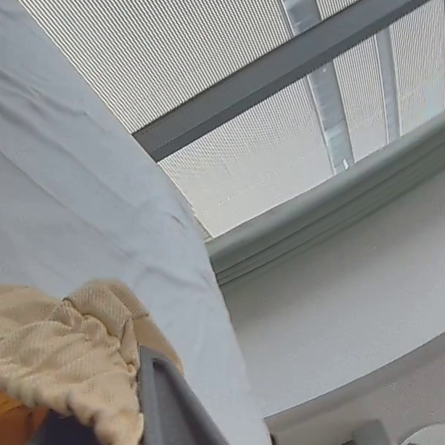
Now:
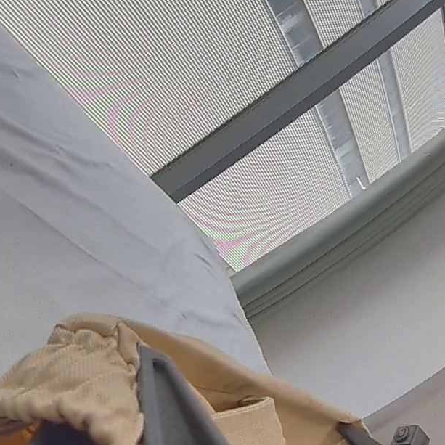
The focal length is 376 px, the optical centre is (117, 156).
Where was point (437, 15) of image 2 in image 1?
[439, 1]
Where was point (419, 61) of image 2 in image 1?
[418, 48]
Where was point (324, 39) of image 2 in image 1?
[323, 13]
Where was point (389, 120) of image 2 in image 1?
[382, 107]
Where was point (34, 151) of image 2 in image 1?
[6, 89]
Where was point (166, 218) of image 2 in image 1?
[143, 175]
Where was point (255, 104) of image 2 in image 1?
[245, 71]
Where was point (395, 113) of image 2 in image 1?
[389, 100]
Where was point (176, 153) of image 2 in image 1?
[160, 112]
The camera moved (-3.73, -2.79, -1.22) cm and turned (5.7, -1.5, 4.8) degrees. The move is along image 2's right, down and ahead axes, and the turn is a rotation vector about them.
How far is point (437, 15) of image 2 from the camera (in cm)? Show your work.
In image 1: (439, 1)
Lens distortion: too large to triangulate
Depth by eye ≈ 137.9 cm
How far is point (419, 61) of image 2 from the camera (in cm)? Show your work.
In image 1: (418, 48)
Lens distortion: too large to triangulate
Depth by eye ≈ 148.3 cm
